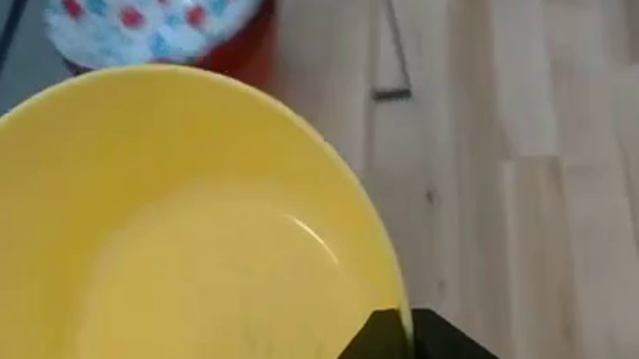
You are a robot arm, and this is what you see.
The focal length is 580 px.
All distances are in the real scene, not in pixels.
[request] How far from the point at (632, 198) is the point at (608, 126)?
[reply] 66 mm.
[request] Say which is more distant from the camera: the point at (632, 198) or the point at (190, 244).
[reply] The point at (632, 198).
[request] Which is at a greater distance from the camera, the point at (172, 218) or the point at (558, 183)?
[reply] The point at (558, 183).
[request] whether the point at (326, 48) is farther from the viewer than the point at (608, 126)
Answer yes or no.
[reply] Yes.
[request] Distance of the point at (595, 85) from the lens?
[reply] 462 mm.
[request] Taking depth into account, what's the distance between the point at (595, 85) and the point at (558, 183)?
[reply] 95 mm.
